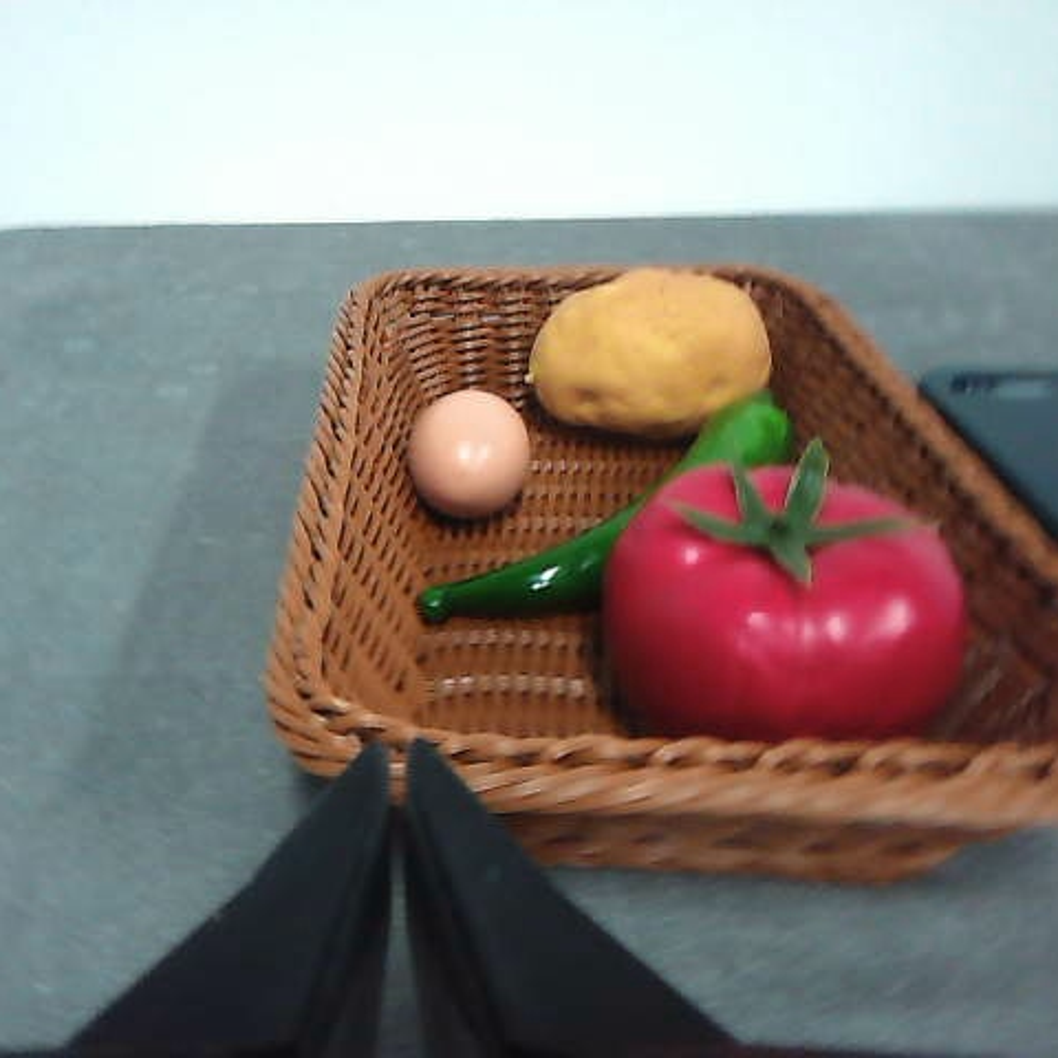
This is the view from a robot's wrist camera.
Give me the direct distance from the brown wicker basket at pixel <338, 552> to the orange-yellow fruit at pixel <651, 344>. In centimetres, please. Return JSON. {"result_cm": 17.0}
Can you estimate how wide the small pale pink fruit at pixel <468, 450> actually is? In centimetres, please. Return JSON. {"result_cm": 4.3}
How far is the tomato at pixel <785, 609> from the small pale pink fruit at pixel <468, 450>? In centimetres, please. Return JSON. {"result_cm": 13.9}
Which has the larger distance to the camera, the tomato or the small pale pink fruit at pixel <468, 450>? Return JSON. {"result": "small pale pink fruit"}
